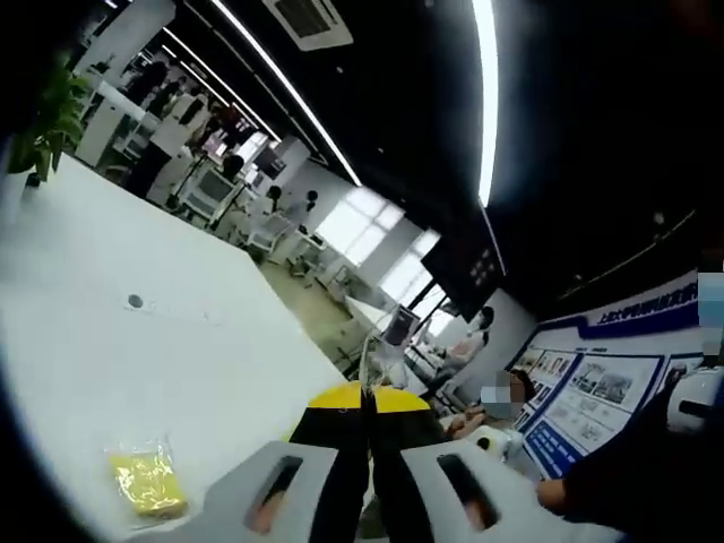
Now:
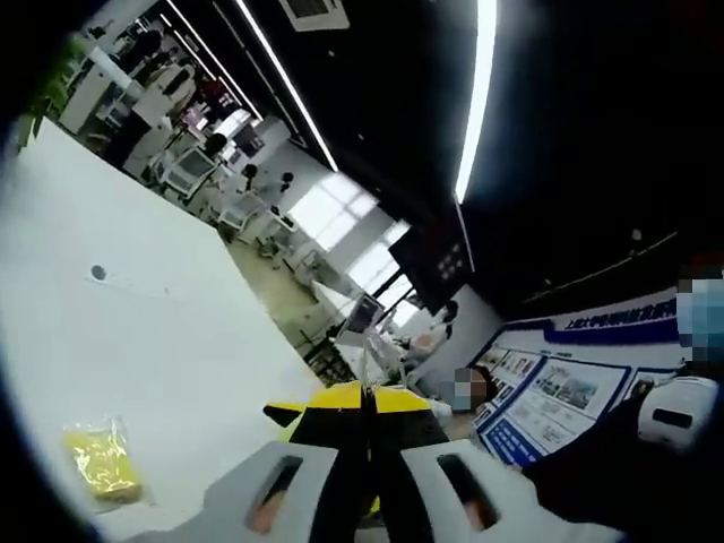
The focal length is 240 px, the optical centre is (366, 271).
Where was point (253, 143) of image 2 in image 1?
[275, 164]
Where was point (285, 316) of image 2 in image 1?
[322, 333]
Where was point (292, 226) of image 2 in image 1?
[321, 244]
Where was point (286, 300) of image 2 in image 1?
[321, 317]
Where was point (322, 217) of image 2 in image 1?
[351, 233]
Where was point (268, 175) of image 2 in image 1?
[293, 196]
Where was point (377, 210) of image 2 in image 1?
[404, 221]
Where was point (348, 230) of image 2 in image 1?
[378, 243]
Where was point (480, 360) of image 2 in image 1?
[516, 363]
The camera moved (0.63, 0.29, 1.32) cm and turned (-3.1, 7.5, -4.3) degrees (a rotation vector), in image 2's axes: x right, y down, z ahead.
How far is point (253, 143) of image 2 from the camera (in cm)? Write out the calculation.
Match in image 1: (275, 164)
Lens distortion: too large to triangulate
Depth by eye ≈ 296.1 cm
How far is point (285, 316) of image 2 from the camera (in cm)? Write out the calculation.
Match in image 1: (322, 333)
Lens distortion: small
Corrected for the turn = (322, 333) rotated by (3.1, -7.5, 4.3) degrees = (285, 316)
Parallax in x = 285 − 285 = 0 px, too small to triangulate
Depth by eye ≈ 300.2 cm
